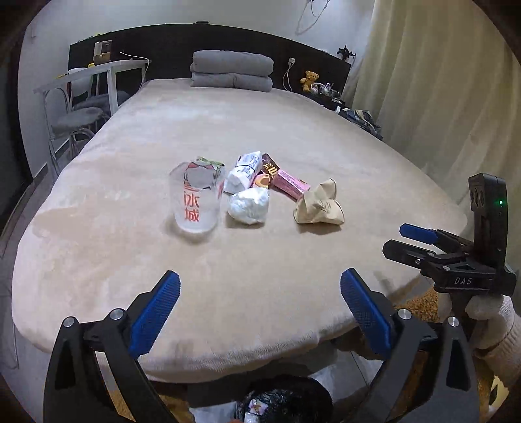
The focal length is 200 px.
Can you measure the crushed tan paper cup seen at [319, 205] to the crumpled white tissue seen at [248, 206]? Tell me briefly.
Estimated: 4.1 in.

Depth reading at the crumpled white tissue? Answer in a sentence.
The crumpled white tissue sits about 10.1 in away.

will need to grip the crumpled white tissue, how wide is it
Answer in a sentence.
My estimate is 2.1 in.

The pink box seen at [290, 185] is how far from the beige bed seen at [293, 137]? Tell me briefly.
Best guess: 12.2 in.

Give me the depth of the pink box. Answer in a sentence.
The depth is 13.6 in.

